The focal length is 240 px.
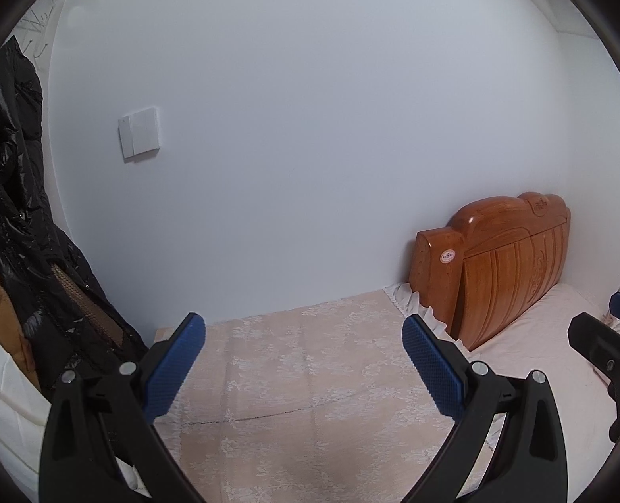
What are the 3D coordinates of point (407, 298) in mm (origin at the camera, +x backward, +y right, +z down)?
(-643, 276, 131)

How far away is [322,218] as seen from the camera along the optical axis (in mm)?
552

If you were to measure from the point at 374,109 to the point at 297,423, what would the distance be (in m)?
0.653

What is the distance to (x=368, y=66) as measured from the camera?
0.411m

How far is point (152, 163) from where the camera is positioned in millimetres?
395

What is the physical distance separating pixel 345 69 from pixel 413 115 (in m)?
0.199

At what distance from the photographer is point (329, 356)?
19.94 inches

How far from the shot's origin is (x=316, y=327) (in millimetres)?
586

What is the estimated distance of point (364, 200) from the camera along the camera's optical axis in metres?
0.558

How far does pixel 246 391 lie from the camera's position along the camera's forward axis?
1.395 feet

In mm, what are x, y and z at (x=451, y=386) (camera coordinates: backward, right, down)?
(-62, 47, 45)

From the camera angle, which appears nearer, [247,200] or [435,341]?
[435,341]

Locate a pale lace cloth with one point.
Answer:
(307,390)

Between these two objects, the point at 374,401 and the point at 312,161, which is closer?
the point at 374,401

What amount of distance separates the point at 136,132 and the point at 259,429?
1.996 feet

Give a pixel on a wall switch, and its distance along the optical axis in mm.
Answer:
(140, 133), 351 mm

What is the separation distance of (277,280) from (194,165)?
1.092 ft

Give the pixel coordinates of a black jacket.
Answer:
[26, 230]

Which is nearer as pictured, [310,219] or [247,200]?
[247,200]

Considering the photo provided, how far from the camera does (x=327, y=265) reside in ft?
2.020
